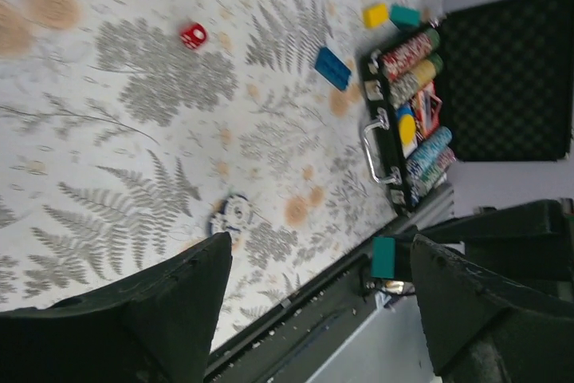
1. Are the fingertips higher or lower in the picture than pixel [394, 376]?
higher
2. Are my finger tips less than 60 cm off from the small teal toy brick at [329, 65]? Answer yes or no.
yes
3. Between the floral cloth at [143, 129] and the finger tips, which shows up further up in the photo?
the floral cloth at [143, 129]
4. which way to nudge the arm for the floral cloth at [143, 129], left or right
left
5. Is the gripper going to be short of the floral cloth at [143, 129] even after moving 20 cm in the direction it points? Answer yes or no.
no
